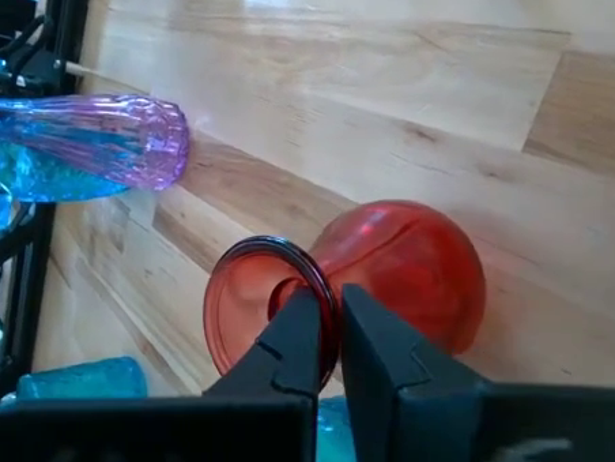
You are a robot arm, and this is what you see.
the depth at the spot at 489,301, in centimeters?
approx. 17.9 cm
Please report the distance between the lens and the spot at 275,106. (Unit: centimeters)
approx. 26.2 cm
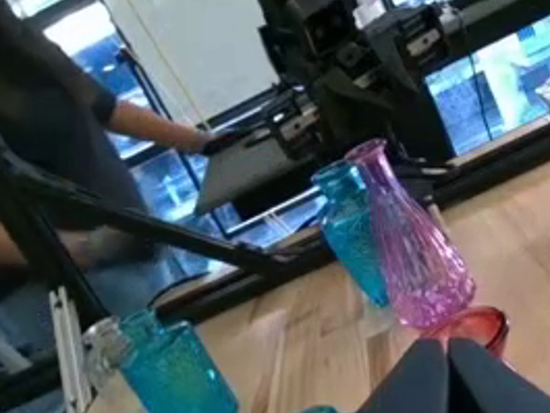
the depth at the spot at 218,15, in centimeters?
approx. 331.7 cm
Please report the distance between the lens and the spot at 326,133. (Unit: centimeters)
approx. 60.3 cm
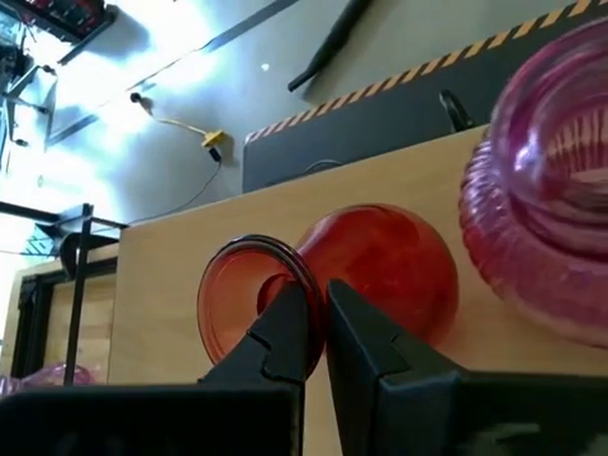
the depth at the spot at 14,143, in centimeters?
approx. 329.1 cm
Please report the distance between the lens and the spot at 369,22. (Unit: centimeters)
approx. 151.0 cm
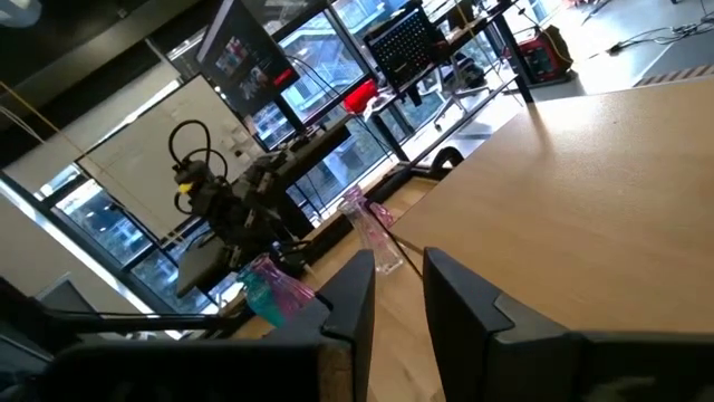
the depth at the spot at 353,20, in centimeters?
approx. 378.2 cm
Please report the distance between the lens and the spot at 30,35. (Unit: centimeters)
approx. 284.8 cm
